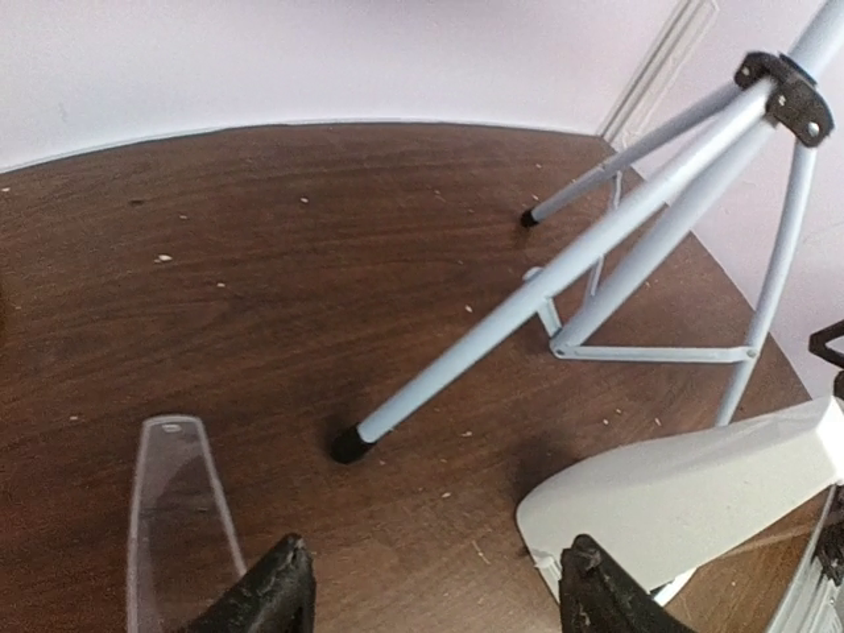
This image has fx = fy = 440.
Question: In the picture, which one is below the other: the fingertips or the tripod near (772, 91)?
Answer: The fingertips

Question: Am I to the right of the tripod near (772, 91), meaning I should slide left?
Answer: No

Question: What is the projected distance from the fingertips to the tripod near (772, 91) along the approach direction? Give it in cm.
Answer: ~11.2 cm

